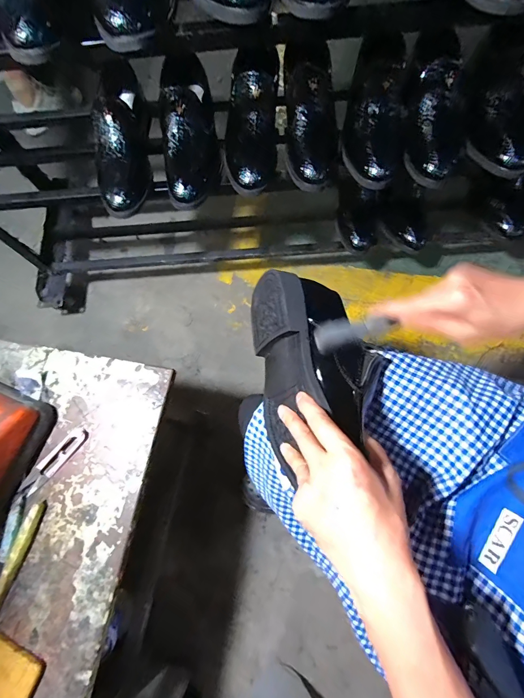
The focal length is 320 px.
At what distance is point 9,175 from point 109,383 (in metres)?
0.65

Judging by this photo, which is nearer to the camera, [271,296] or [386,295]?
[271,296]

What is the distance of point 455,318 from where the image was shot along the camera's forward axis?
0.951ft

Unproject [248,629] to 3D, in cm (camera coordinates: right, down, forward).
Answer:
(-2.7, 57.3, 66.2)

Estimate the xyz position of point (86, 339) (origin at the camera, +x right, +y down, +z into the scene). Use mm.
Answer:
(-487, -26, 897)

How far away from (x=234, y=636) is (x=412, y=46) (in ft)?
3.67

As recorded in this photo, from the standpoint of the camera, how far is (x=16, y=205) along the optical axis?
0.62 metres

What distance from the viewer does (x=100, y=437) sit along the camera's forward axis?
0.43 meters

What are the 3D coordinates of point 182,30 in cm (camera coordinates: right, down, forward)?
(-9.1, -36.4, 37.1)

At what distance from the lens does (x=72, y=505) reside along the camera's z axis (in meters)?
0.41

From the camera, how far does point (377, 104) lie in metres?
0.53

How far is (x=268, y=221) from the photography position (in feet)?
2.83

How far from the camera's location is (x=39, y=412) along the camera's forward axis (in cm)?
42.2

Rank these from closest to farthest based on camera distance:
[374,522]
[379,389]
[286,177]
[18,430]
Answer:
1. [374,522]
2. [379,389]
3. [18,430]
4. [286,177]

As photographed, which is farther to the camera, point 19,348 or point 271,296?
point 19,348

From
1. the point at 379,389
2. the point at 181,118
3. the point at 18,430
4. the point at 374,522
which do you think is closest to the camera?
the point at 374,522

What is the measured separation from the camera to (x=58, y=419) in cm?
44.3

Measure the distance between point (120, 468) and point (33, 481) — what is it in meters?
0.11

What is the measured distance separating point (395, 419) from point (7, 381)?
1.691 ft

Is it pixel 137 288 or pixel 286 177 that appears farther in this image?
pixel 137 288

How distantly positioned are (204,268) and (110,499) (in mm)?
682

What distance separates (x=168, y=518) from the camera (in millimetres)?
730

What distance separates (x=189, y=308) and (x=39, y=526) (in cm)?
60.0
